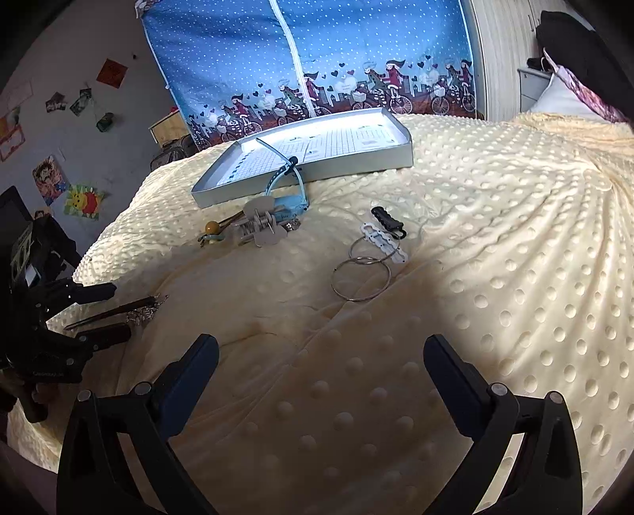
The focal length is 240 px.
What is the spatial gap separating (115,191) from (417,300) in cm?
252.4

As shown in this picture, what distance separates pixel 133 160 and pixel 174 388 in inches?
105.10

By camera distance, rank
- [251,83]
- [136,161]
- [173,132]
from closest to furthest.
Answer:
[251,83] < [173,132] < [136,161]

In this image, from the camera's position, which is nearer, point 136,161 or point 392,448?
point 392,448

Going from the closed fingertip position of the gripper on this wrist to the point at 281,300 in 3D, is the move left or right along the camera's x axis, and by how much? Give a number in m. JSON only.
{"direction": "left", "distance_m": 0.028}

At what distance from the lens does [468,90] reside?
732 millimetres

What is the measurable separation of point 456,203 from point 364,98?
36.36 inches

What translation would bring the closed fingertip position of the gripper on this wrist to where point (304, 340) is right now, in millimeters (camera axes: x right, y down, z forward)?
(-10, 10, 19)

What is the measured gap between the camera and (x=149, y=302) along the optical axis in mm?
177

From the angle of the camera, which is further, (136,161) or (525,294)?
(136,161)

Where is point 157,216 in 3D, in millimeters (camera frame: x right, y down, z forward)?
(-296, -93, 370)

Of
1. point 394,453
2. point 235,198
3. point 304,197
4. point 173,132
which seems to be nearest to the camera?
point 394,453

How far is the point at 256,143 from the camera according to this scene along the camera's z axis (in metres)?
0.508

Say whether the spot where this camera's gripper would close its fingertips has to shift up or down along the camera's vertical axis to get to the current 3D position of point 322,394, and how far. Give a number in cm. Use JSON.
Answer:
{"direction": "down", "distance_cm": 3.2}

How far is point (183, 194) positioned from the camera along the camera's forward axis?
0.413 meters

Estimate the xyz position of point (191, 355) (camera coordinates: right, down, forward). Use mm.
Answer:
(-50, 35, 83)

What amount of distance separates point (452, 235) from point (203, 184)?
0.402m

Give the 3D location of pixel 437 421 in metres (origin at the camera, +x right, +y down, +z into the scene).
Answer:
(0.060, 0.079, 0.095)

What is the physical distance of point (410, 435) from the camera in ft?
0.309

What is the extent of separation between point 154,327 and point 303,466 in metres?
0.156

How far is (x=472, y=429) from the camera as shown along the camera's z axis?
5.4 cm

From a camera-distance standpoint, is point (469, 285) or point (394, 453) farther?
point (469, 285)

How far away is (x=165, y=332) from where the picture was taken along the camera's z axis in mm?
161

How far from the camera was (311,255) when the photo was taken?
211 mm

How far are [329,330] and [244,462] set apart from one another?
9.6 centimetres

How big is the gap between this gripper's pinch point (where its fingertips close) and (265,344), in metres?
0.045

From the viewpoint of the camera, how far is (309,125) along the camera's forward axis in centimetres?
47.7
